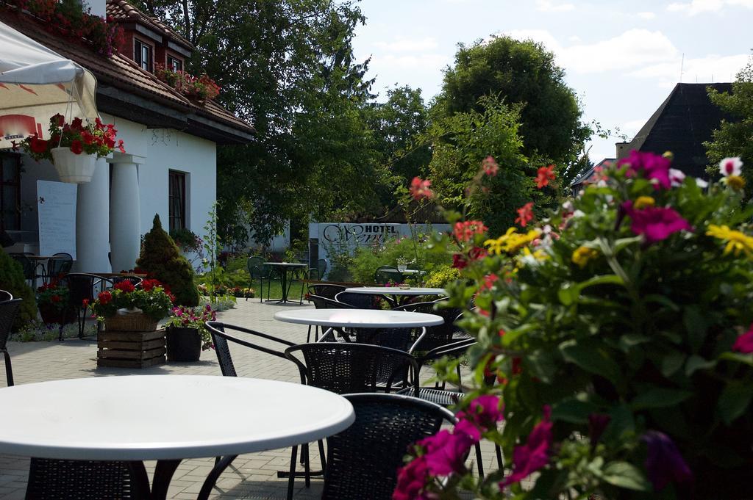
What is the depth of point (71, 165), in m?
6.27
